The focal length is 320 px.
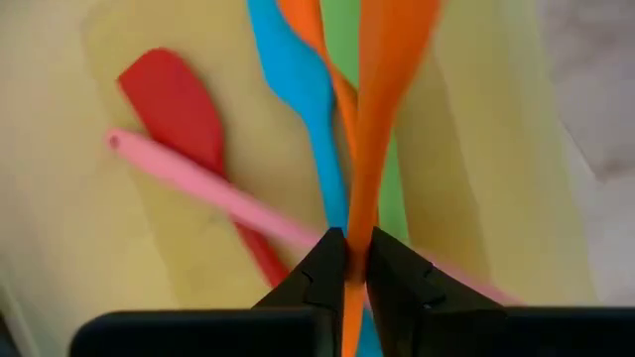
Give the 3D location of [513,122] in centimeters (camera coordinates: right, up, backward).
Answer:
(8.6, 2.6, -14.1)

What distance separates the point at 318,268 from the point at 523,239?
0.12 metres

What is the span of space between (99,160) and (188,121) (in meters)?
0.07

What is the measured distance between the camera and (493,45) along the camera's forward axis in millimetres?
137

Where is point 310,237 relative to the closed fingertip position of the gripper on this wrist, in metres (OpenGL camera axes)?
(-0.015, -0.008, -0.045)

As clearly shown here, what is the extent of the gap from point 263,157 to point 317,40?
63 millimetres

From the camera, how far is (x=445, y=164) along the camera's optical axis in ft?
0.49

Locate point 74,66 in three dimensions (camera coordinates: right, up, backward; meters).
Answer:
(-0.135, 0.063, -0.175)

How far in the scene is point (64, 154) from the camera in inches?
7.31

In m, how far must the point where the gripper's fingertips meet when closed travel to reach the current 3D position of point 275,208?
0.07

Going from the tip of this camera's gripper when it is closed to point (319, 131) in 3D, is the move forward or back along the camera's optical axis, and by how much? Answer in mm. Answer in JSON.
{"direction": "forward", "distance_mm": 38}

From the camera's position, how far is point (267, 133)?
6.36 inches

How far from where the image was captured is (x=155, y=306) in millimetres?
194

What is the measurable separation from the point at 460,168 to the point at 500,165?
1.7cm

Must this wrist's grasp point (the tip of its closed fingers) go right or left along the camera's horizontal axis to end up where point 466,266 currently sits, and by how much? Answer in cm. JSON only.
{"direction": "right", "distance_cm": 6.1}

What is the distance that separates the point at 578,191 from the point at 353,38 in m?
0.12

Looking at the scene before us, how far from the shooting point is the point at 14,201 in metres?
0.20

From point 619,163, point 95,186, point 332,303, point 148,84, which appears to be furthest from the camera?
point 95,186

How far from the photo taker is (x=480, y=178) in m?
0.15

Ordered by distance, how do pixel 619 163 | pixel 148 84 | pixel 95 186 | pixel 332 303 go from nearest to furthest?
pixel 332 303, pixel 619 163, pixel 148 84, pixel 95 186

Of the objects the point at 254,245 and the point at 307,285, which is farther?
the point at 254,245

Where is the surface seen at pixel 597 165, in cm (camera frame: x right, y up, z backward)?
(12.1, 0.7, -13.8)

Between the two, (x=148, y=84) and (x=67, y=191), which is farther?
(x=67, y=191)

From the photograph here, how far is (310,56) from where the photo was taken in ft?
0.46

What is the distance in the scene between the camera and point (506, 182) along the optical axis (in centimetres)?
14.7

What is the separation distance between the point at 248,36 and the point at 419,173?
0.345 feet

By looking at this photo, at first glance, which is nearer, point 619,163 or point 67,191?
point 619,163
